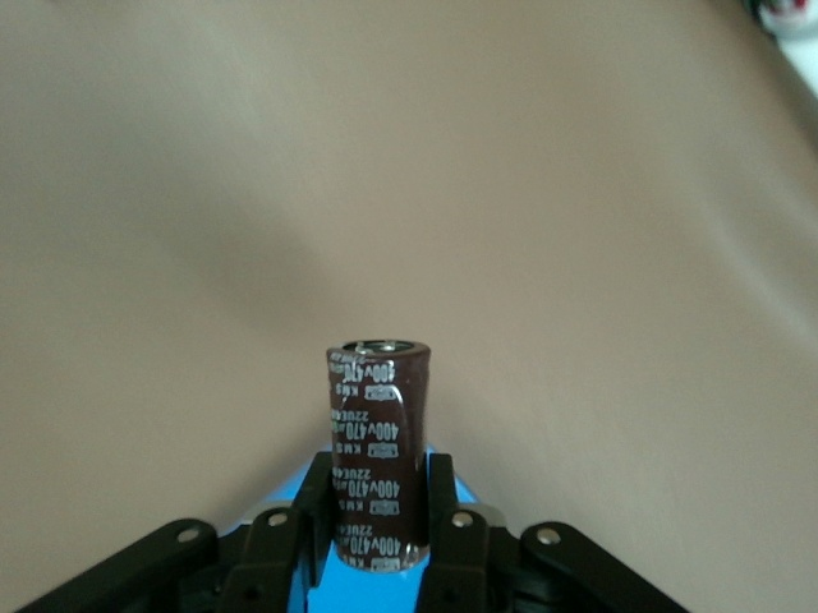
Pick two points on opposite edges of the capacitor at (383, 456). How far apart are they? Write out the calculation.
Actual size ≈ 2.5 cm
Endpoints: (332, 456), (424, 456)
Apparent size = 424 - 332 = 92 px
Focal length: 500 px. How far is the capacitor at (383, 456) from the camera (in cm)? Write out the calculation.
Depth = focal length × actual size / apparent size = 500 × 2.5 / 92 = 13.6 cm
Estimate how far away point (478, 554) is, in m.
0.104
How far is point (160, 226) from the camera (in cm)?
30.1
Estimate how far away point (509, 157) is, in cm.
31.2
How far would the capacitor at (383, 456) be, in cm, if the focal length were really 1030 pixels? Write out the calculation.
Depth = focal length × actual size / apparent size = 1030 × 2.5 / 92 = 28.0 cm
